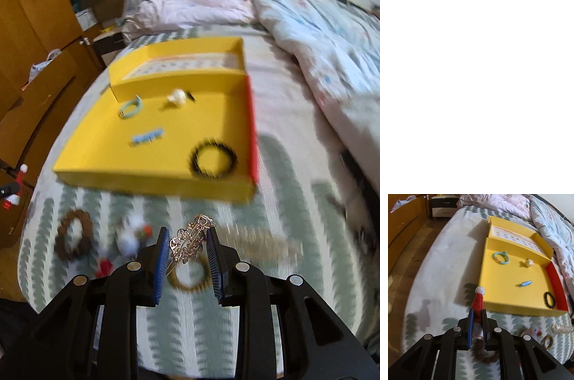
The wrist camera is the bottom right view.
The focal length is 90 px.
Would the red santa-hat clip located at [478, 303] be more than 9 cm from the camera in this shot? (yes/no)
yes
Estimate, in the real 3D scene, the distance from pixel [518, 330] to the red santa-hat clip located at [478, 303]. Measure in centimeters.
19.1 cm
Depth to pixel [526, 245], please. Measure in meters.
0.357 m
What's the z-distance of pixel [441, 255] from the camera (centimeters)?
30.2 cm
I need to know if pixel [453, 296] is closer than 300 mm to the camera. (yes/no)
yes
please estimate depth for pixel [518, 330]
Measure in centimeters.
23.9 cm
